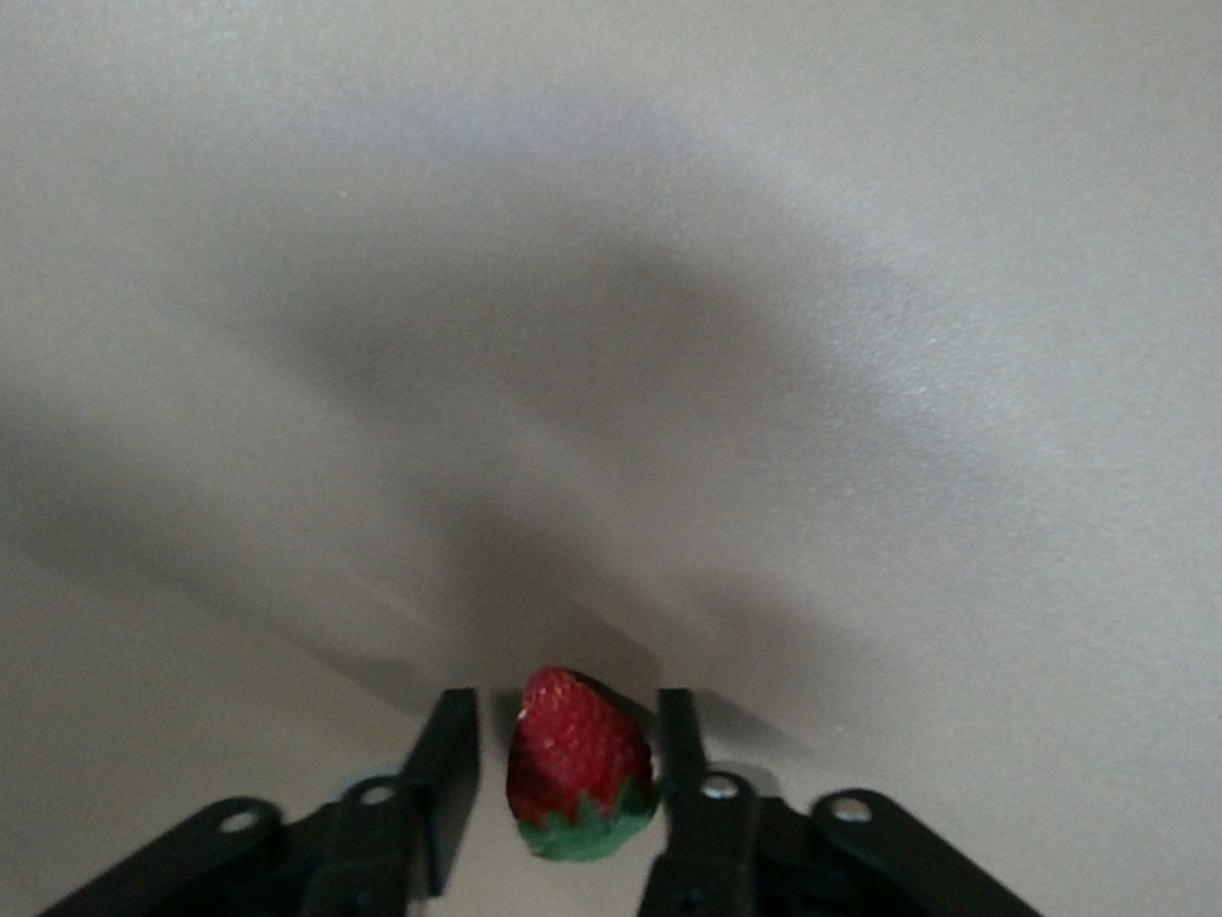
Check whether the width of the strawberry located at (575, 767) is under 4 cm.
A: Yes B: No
A: Yes

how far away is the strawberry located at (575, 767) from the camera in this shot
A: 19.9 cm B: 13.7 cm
B: 13.7 cm

